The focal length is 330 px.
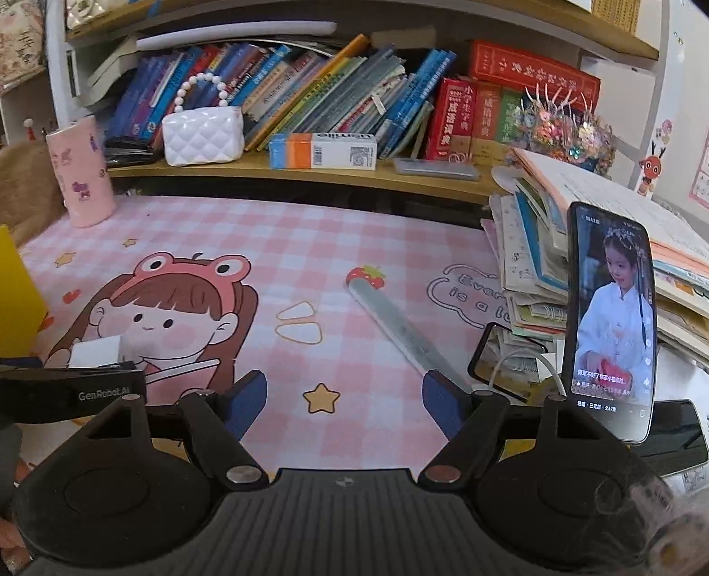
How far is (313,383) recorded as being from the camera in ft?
0.789

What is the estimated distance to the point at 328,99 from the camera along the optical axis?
431 millimetres

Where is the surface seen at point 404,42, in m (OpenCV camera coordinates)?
(0.078, -0.368, 0.405)

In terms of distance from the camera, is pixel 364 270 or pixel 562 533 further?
pixel 364 270

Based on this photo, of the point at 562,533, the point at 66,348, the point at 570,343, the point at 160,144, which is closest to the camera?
the point at 562,533

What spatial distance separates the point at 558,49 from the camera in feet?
1.379

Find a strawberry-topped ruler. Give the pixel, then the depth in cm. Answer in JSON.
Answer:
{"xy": [400, 326], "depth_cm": 28.6}

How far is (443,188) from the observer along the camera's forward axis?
42.8 centimetres

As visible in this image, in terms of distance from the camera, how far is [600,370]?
0.157m

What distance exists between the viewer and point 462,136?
468mm

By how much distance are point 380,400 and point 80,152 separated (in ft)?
1.624

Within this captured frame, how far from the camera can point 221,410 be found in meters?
0.090

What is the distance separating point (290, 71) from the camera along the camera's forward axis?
0.412m

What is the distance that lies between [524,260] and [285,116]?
0.387 m

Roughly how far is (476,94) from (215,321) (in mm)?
478

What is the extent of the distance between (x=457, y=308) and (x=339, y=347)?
0.397ft

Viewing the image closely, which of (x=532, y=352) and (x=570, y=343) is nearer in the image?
(x=570, y=343)

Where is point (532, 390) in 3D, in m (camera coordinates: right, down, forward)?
(0.143, 0.081, 0.236)
